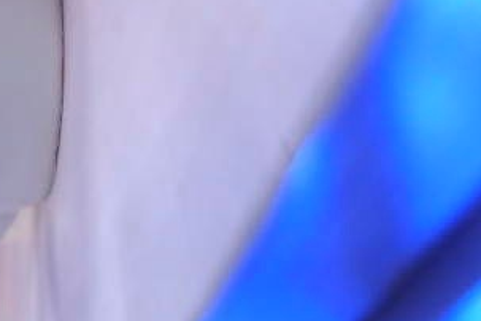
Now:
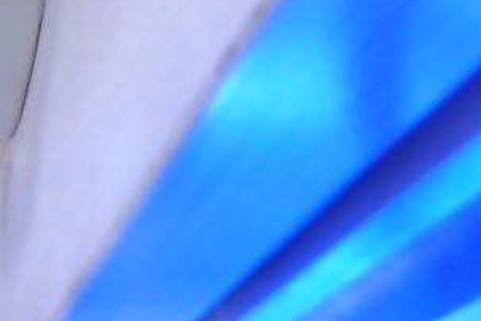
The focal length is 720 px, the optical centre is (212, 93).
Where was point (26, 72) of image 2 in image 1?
[54, 121]
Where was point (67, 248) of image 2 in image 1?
[158, 298]
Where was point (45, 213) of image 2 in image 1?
[113, 267]
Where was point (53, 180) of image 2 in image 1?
[117, 226]
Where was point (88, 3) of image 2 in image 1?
[128, 15]
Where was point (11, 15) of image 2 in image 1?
[30, 61]
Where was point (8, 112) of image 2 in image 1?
[41, 169]
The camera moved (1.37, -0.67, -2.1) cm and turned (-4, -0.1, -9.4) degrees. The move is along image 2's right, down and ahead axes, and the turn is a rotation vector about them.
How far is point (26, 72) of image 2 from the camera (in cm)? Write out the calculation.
In image 1: (54, 121)
Lens distortion: small
Without the rotation = (54, 121) rotated by (4, 0.1, 9.4) degrees = (57, 45)
Shift in x = 57 − 26 = 31 px
Pixels from centre = 57 − 212 = -155 px
Depth = (focal length × move right − pixels from centre × move ahead) ÷ shift = (720 × 1.37 − (-155) × (-2.1)) ÷ 31 = (986.4 − 325.5) ÷ 31 = 660.9 ÷ 31 = 21.3 cm
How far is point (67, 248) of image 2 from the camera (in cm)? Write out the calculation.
In image 1: (158, 298)
Lens distortion: small
Without the rotation = (158, 298) rotated by (4, 0.1, 9.4) degrees = (132, 234)
Shift in x = 132 − 67 = 65 px
Pixels from centre = 132 − 212 = -80 px
Depth = (focal length × move right − pixels from centre × move ahead) ÷ shift = (720 × 1.37 − (-80) × (-2.1)) ÷ 65 = (986.4 − 168) ÷ 65 = 818.4 ÷ 65 = 12.6 cm
